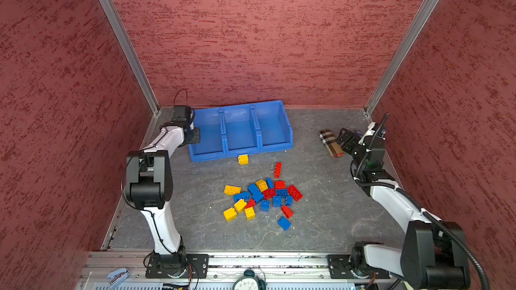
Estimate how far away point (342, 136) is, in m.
0.80
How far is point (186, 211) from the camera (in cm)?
88.3
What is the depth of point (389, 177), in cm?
63.7
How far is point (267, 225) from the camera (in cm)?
85.2
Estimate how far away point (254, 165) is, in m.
1.02
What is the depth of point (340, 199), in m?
0.92
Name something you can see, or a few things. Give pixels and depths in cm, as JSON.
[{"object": "red lego brick long", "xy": [292, 190], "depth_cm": 92.1}, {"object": "yellow lego brick centre pile", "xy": [261, 184], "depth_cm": 92.1}, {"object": "red lego brick", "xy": [286, 211], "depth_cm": 86.4}, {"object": "yellow lego brick", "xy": [230, 214], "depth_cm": 85.2}, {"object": "yellow lego brick small", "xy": [250, 215], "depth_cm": 83.9}, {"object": "yellow lego brick", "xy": [231, 190], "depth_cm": 92.5}]
